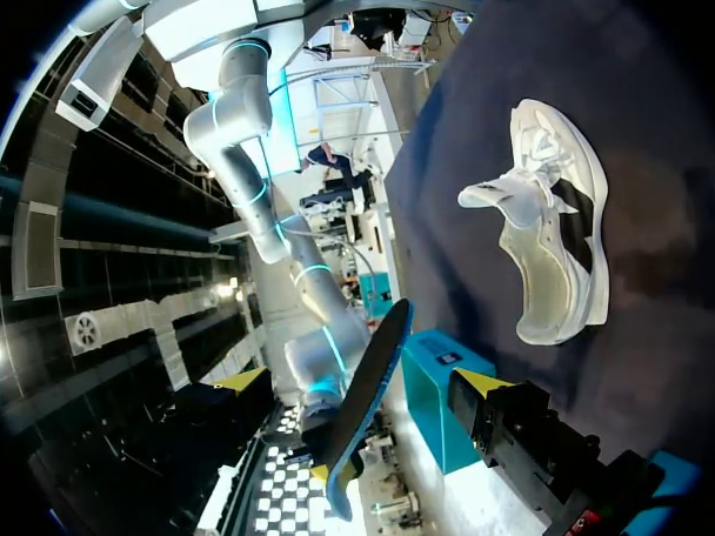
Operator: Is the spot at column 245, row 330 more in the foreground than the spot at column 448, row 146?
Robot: no
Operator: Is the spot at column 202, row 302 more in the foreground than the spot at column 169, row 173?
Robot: no
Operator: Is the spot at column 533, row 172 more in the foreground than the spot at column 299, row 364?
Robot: yes
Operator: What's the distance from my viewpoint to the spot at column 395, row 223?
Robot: 105.9 cm
